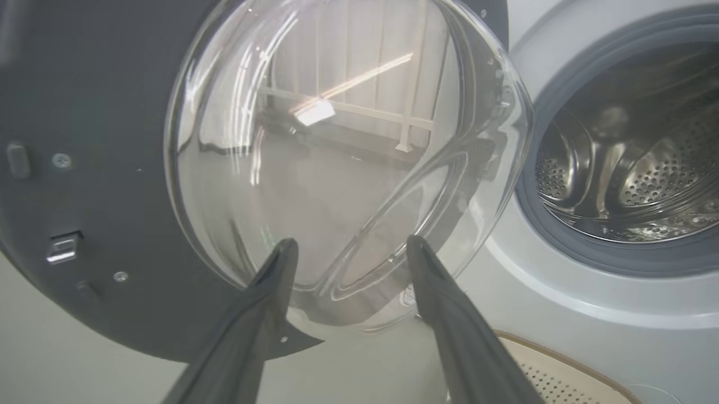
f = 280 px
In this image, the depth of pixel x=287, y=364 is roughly 535 mm.
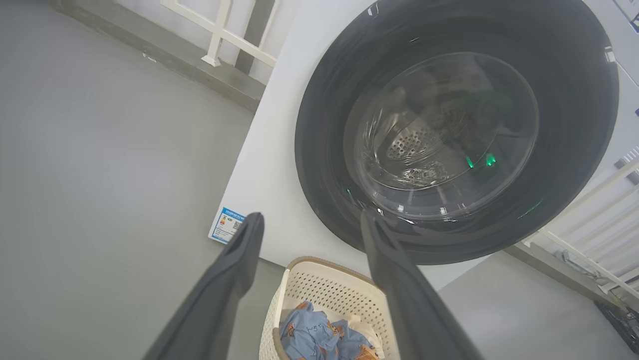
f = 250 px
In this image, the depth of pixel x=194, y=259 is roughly 530 mm.
